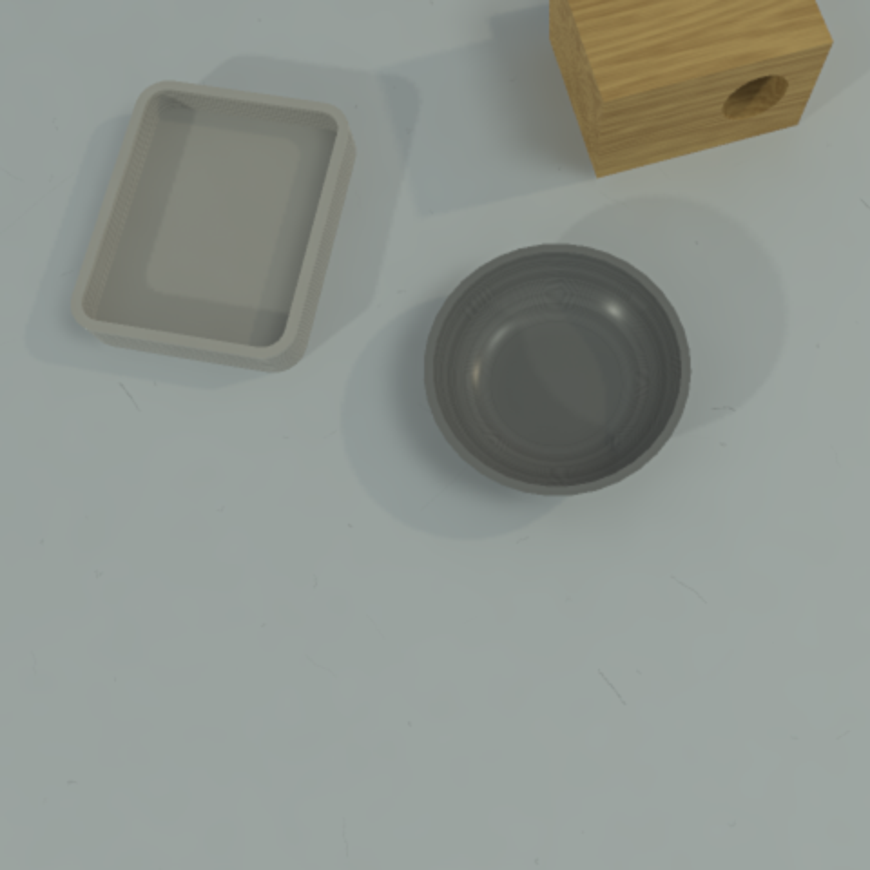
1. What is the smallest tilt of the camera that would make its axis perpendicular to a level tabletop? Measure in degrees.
17°
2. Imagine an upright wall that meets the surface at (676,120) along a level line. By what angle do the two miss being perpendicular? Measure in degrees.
90°
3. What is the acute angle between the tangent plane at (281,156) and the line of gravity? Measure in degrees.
90°
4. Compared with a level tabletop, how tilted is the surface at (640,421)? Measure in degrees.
45°
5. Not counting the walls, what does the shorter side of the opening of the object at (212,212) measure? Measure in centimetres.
7.2 centimetres
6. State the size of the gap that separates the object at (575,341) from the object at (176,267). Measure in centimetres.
4.6 centimetres
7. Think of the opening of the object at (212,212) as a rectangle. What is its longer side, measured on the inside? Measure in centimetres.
9.2 centimetres
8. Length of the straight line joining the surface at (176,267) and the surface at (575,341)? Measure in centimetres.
14.5 centimetres
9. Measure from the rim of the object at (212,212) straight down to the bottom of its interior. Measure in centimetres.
1.1 centimetres
